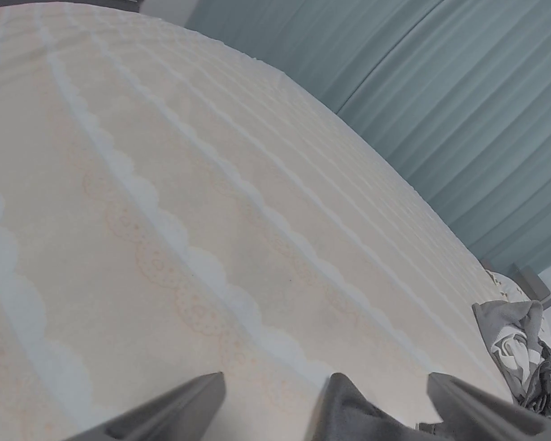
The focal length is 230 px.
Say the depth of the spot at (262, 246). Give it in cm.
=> 14.5
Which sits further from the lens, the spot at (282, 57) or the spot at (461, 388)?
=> spot at (282, 57)
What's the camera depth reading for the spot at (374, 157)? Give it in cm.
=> 78.4
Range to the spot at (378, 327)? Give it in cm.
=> 14.4
